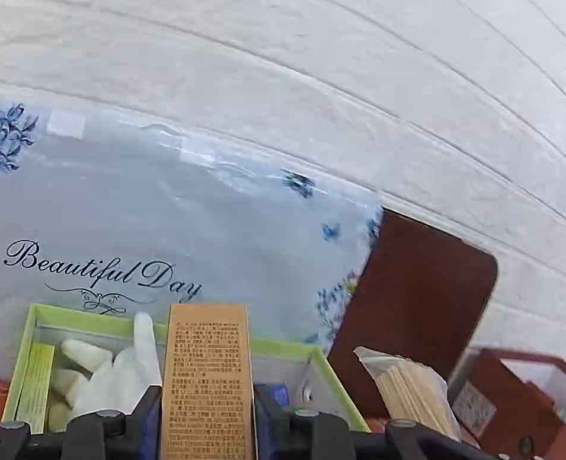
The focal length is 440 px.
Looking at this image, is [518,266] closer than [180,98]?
No

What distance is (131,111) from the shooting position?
334 mm

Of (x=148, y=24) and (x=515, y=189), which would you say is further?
(x=515, y=189)

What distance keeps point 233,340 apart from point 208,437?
3.8cm

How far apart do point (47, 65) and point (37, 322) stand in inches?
8.47

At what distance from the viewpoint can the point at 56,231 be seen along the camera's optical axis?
318 millimetres

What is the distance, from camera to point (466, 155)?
0.46 meters

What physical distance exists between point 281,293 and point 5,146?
272mm

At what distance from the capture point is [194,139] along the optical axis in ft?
1.16

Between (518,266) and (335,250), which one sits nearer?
(335,250)

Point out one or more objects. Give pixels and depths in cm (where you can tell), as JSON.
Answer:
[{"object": "tan cardboard box", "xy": [205, 396], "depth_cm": 12.8}, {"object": "open green box", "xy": [23, 361], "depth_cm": 26.1}, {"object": "swab bag", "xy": [410, 390]}]

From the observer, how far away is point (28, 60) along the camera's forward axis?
0.954ft

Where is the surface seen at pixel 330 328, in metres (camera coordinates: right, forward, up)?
(0.050, 0.440, -0.099)

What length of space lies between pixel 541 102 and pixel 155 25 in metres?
0.46

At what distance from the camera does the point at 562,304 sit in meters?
0.63

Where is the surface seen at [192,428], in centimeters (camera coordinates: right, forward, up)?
(-2.6, 11.9, -5.9)

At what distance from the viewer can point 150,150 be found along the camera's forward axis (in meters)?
0.33

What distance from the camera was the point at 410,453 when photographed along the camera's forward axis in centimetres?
8.1
